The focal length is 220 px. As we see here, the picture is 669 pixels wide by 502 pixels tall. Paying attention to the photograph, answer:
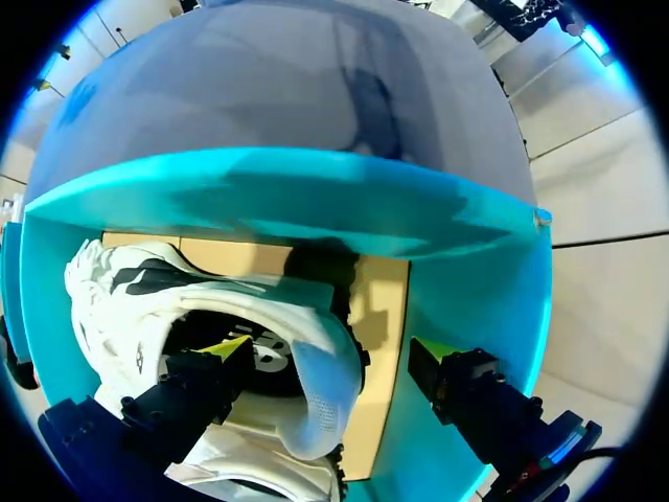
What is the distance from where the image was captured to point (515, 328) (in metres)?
0.066

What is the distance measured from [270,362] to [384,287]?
0.110 meters

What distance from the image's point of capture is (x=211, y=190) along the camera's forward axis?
61 millimetres

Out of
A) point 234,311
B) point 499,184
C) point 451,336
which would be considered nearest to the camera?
point 234,311

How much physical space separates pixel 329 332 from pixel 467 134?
0.936ft

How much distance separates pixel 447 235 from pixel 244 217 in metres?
0.093

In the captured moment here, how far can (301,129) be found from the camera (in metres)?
0.195

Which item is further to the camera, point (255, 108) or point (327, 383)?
point (255, 108)

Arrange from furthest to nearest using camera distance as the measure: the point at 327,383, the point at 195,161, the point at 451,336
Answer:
the point at 451,336, the point at 327,383, the point at 195,161

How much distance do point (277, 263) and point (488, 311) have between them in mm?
155

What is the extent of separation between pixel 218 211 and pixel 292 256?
98 millimetres

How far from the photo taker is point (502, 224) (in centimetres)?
6.3

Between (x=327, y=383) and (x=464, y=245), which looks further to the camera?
(x=464, y=245)

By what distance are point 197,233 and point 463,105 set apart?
36.0cm

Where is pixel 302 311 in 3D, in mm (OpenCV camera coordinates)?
(-15, 28, 108)

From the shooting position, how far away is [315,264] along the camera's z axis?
18.2 centimetres

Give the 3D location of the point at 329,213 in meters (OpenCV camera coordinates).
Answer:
(-0.001, -0.016, 0.081)

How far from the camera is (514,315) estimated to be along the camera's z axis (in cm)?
6.8

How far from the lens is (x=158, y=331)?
0.072 metres

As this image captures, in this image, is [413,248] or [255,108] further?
[255,108]

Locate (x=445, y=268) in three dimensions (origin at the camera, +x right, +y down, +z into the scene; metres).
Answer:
(0.073, 0.008, 0.130)

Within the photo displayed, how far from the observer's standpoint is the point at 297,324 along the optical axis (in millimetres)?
93

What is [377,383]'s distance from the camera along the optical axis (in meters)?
0.179
